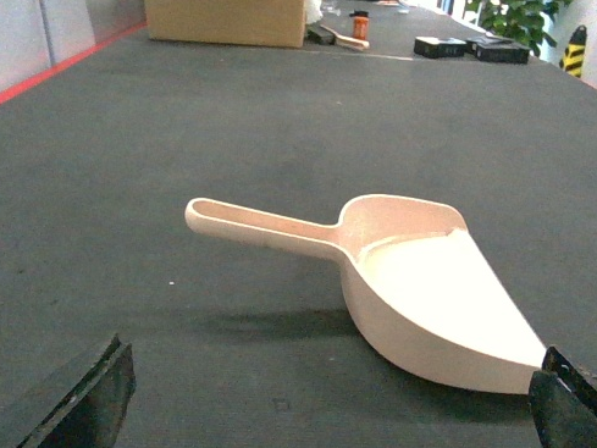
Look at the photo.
1. how far between the spot at (167,219) and the spot at (61,117)
Give it in millimeters.
about 491 millimetres
2. Is the spot at (337,366) located more distant from the camera compared to the spot at (296,148)?
no
3. I'd like to know which is nearer the camera: the spot at (61,117) or the spot at (425,150).
the spot at (425,150)
4. Depth to the spot at (100,365), please. Give it in millimeters.
about 89 millimetres
